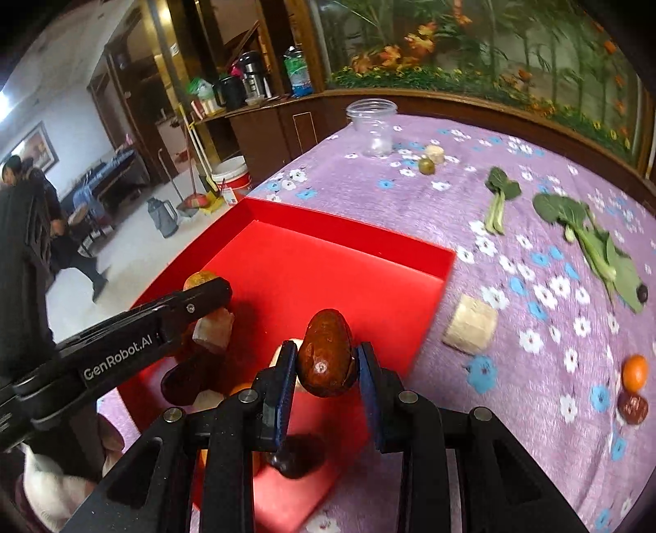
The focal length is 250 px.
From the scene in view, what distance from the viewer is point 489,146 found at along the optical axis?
35.1cm

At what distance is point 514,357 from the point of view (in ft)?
0.448

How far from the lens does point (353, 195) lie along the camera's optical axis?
0.292 meters

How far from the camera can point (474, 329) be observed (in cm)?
13.4

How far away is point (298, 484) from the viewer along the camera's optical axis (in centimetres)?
11.4

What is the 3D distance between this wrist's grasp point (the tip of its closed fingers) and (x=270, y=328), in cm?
7.6

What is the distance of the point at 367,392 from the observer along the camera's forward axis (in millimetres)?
89

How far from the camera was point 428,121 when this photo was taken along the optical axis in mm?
445

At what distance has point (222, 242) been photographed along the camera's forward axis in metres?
0.265

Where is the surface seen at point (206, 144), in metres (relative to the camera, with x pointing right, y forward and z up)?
(-0.944, 1.629, 1.105)

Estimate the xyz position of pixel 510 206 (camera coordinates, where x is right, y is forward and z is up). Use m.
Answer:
(0.227, 0.235, 0.093)

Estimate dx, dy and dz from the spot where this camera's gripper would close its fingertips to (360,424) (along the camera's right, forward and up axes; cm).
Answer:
(2.1, 0.6, -5.0)

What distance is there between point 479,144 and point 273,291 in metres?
0.457

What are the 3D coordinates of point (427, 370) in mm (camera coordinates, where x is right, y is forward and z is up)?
(68, 150, -58)

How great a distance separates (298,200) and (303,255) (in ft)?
0.348

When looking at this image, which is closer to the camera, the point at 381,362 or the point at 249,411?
the point at 249,411

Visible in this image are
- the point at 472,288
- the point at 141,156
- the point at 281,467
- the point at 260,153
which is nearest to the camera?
the point at 281,467

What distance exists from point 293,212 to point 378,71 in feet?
3.892

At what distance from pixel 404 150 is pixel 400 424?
1.345 feet

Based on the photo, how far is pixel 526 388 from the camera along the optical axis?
121mm

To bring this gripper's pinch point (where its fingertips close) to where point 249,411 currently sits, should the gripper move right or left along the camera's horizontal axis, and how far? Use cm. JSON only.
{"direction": "left", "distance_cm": 2.5}

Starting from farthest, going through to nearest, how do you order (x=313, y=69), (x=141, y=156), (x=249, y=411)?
(x=141, y=156) > (x=313, y=69) > (x=249, y=411)

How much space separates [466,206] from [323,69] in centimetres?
129.9

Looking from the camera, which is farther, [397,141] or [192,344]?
[397,141]

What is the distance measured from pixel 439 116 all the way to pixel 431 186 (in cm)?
95.8

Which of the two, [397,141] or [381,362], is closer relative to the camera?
[381,362]

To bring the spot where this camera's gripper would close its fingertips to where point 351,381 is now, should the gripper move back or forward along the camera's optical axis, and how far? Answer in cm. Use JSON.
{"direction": "back", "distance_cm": 2.0}
